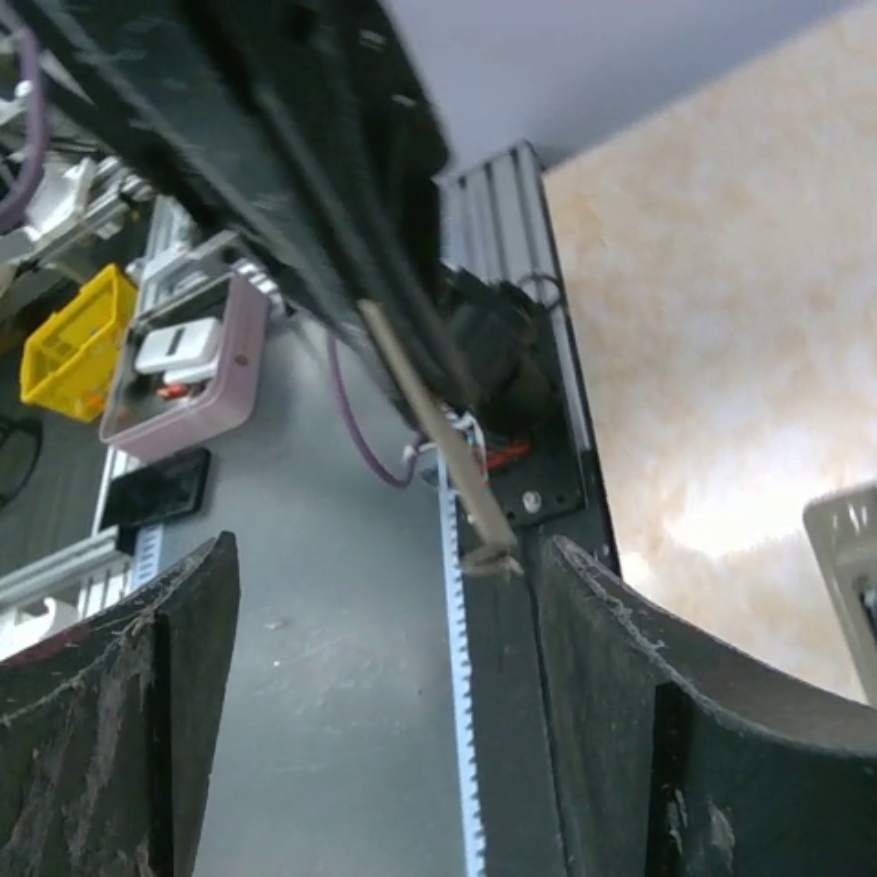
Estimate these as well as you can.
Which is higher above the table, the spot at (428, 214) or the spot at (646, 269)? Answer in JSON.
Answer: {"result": "spot at (428, 214)"}
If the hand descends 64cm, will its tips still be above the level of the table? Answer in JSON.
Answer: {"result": false}
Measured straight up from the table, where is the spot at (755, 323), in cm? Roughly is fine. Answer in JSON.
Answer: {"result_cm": 0}
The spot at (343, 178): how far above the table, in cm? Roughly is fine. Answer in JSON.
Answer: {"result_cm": 40}
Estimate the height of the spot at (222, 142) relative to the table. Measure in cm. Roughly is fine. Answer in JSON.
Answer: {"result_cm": 42}
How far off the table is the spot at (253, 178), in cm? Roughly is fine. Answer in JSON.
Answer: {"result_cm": 41}
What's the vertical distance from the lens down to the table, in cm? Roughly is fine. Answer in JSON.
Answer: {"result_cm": 48}
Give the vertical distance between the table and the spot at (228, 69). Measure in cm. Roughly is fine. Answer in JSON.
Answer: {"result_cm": 43}
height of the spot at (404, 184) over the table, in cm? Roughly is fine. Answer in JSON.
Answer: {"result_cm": 37}
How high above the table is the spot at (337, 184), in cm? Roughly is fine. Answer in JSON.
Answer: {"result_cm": 40}
